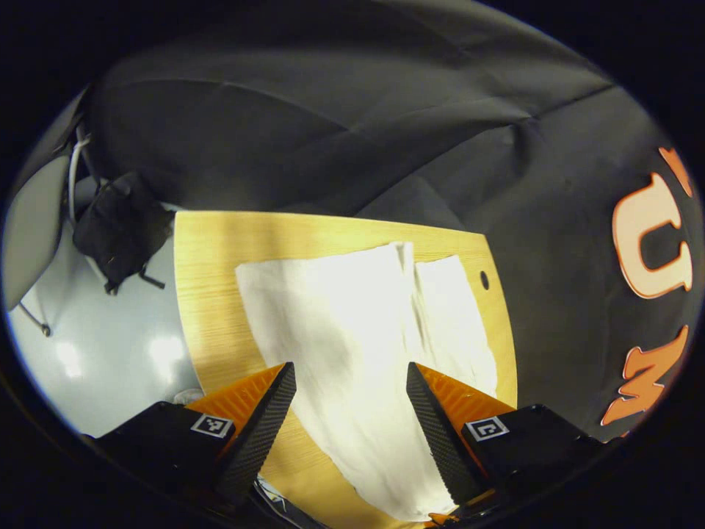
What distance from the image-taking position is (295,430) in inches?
7.01

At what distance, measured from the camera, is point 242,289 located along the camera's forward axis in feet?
0.656

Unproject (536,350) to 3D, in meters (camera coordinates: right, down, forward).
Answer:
(0.576, 0.299, 0.520)

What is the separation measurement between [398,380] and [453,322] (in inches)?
6.92

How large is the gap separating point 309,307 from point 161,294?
0.746 metres

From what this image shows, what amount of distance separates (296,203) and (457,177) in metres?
0.530

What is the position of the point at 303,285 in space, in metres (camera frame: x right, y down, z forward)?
(-0.051, 0.025, 0.241)

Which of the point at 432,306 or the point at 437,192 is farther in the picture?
the point at 437,192

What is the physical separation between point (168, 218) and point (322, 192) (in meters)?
0.628

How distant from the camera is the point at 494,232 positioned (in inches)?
24.90

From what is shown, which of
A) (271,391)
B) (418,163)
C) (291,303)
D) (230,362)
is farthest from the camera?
(418,163)

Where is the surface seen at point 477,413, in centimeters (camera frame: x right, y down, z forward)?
(5.7, 7.6, 7.4)

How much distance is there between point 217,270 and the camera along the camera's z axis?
0.624ft

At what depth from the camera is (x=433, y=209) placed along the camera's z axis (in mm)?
689

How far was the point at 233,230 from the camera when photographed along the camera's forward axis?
0.210 meters

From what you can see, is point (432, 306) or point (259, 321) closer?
point (259, 321)

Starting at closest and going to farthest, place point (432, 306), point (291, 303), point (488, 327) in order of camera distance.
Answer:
point (291, 303) < point (432, 306) < point (488, 327)

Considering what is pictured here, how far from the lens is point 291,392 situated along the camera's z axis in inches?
4.96

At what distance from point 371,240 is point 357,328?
0.142m

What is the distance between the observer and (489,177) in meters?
0.544

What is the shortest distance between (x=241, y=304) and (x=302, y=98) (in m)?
0.491

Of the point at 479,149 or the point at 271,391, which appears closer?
the point at 271,391

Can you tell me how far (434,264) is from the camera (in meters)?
0.395
